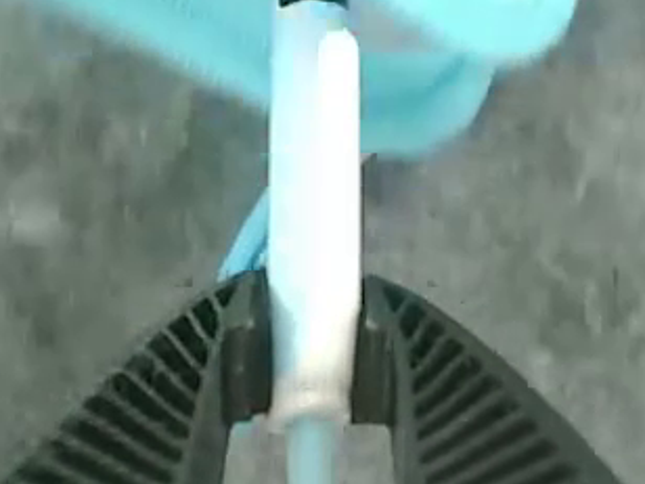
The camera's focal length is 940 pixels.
Can you tell how far the pale blue pen located at (313, 177) is from the camera?
about 0.136 m

From the camera's point of view, how much farther is the spot at (604, 112) than the spot at (296, 309)?
about 0.095 m

distance camera the spot at (143, 350)
about 0.116 m

Could you check if the spot at (530, 476) is closer to the camera than 0.05 m?
no

Not the pixel distance, the real one: how far is the pale blue pen located at (313, 177) from the spot at (530, 476)?
about 0.056 m

what's the real distance the spot at (380, 179) to the spot at (296, 309)
about 0.099 m

